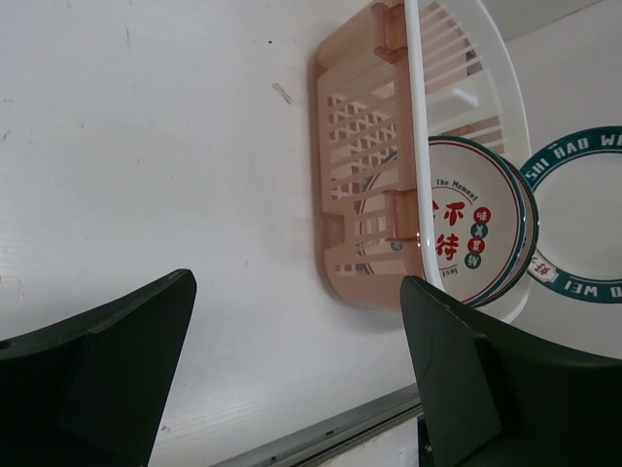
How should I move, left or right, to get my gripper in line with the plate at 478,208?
right

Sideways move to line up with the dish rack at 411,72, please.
0.094 m right

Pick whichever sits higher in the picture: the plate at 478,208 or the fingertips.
the plate at 478,208

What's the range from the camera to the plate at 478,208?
0.407 m

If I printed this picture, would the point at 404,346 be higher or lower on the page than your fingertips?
lower

